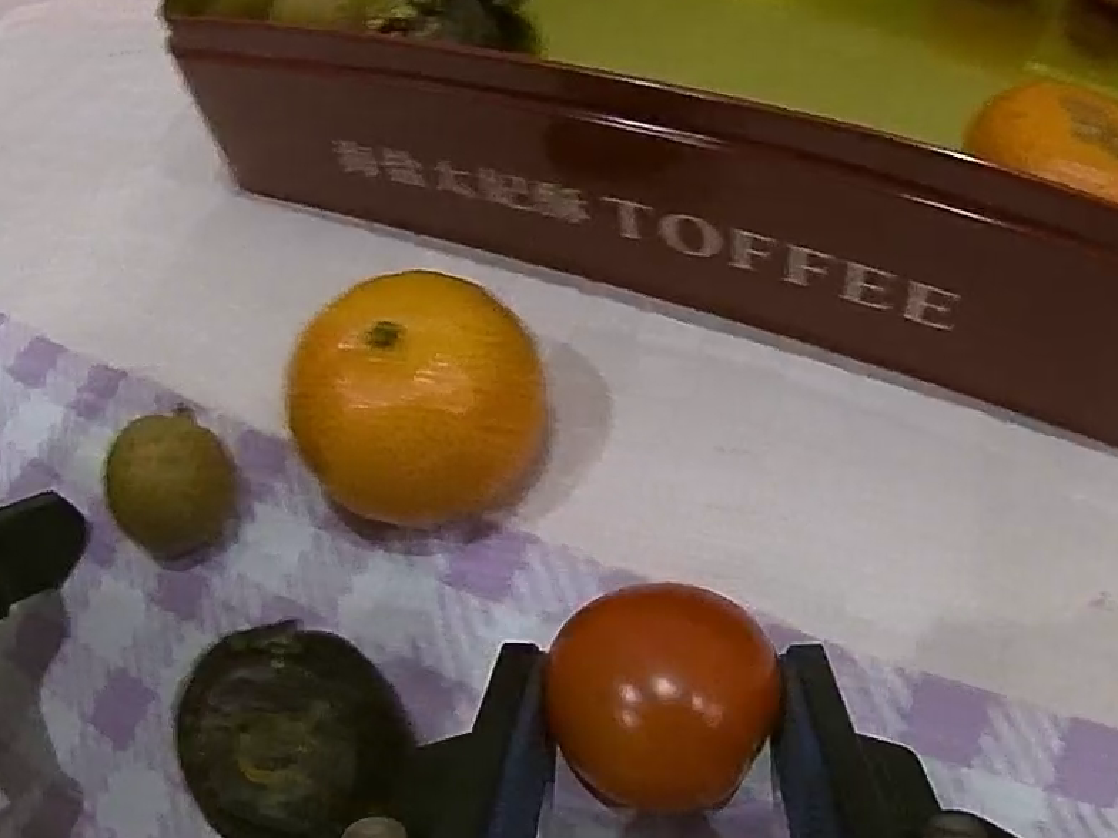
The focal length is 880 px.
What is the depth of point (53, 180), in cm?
20.2
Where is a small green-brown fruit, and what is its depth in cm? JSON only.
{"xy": [168, 480], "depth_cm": 13.0}
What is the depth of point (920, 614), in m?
0.132
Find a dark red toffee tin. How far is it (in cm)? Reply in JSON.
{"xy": [1091, 334], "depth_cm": 12.5}
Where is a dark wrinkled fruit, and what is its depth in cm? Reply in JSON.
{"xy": [285, 731], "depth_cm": 10.6}
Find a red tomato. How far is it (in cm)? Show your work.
Position in the image: (660, 697)
Edges: (546, 699), (780, 699)
Size in the image = 780 - 546 = 234 px
Actual size ≈ 2.9 cm
Distance = focal length · actual size / size in the image = 880 · 2.9 / 234 = 10.9 cm
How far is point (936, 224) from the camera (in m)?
0.121
